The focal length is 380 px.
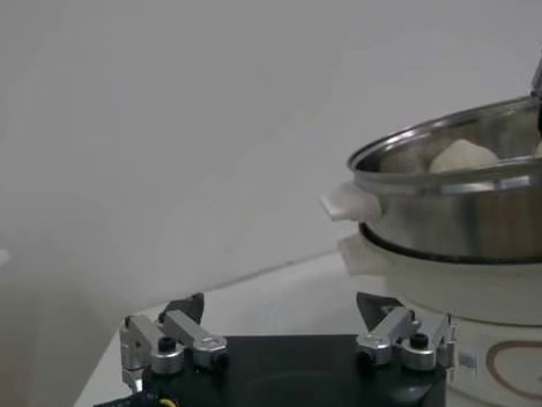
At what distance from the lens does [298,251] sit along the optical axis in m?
0.743

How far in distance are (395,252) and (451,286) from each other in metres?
0.051

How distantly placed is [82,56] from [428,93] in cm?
60.5

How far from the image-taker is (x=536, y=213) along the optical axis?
0.834ft

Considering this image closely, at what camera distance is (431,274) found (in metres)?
0.310

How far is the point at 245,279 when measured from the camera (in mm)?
741

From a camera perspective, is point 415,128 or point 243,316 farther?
point 243,316

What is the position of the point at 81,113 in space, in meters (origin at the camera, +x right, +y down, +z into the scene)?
(-0.332, -0.157, 0.658)

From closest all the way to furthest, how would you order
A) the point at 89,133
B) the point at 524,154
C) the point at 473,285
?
the point at 473,285 → the point at 524,154 → the point at 89,133

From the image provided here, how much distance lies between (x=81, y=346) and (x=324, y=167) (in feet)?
1.995

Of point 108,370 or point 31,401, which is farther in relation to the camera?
point 31,401

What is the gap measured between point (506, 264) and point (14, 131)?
747 mm

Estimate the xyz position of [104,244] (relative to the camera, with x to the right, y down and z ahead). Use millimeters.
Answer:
(-318, 78, 713)

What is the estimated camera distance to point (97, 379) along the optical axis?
533 mm

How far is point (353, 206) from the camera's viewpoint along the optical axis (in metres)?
0.349

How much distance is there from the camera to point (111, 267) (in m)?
0.725

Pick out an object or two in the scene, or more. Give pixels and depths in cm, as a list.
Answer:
- steamer [489,213]: 26.7 cm

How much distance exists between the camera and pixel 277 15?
0.648 meters
